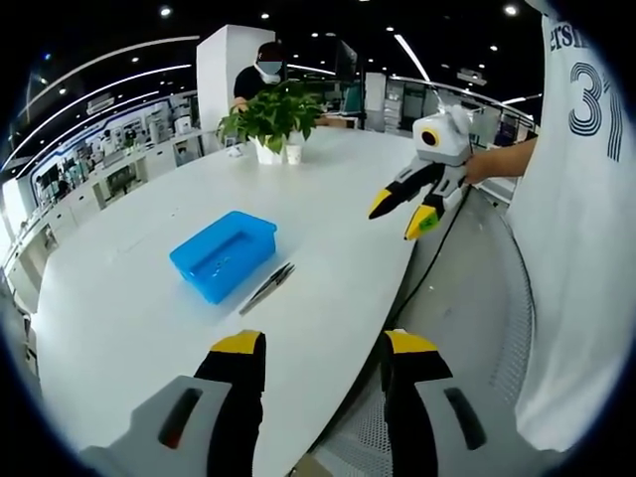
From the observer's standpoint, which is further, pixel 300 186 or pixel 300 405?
pixel 300 186

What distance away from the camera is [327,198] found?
1.802 feet

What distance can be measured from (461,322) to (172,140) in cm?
322.0

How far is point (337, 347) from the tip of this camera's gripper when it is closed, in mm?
143

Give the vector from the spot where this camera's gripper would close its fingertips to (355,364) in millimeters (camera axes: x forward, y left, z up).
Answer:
(102, -36, -89)

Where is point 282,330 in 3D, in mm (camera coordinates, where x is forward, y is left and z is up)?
(255, 51, -118)

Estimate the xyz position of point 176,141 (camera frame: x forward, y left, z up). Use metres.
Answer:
(2.040, 1.904, 1.296)

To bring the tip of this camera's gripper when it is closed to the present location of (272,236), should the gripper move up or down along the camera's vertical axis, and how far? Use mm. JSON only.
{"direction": "up", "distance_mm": 66}

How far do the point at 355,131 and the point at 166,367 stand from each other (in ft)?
5.96

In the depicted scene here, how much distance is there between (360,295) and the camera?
30.2cm

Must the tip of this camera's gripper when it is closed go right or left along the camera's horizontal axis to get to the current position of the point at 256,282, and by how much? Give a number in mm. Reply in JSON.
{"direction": "left", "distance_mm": 107}

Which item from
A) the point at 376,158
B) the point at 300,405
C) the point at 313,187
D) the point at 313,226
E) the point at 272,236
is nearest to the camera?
the point at 300,405

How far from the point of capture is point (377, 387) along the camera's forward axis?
19.7cm

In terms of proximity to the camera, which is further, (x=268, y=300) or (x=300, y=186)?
(x=300, y=186)

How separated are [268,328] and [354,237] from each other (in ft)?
0.80

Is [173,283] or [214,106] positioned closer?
[173,283]

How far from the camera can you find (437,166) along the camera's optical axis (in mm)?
259

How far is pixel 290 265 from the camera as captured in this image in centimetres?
35.1

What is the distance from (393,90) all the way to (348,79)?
4559 millimetres

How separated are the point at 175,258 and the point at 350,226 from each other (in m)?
0.35

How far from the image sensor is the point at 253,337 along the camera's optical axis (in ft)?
0.31

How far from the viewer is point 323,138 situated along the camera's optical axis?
126.2cm

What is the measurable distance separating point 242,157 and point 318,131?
833mm

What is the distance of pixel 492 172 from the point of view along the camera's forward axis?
236 mm

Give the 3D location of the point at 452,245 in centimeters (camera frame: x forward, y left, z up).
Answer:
(38.5, -27.8, -1.1)

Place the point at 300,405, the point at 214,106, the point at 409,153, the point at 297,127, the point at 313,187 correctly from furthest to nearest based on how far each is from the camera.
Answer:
the point at 214,106 > the point at 409,153 > the point at 297,127 > the point at 313,187 > the point at 300,405

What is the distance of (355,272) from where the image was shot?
33.9cm
